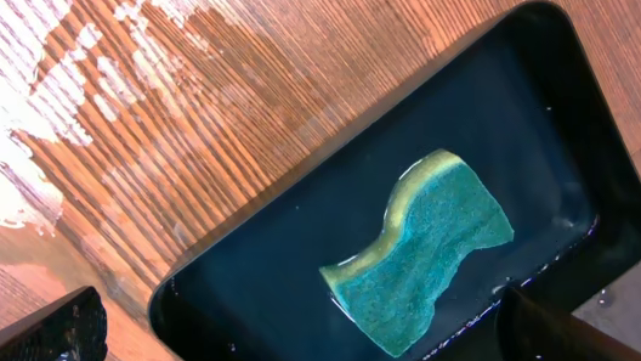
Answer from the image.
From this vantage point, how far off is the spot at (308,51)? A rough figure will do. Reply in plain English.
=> Maybe 22 centimetres.
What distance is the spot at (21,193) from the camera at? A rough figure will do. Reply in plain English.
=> Its depth is about 21 centimetres.
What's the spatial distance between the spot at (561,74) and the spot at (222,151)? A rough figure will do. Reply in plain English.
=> roughly 20 centimetres
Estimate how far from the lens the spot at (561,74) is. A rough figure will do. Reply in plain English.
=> Roughly 23 centimetres.
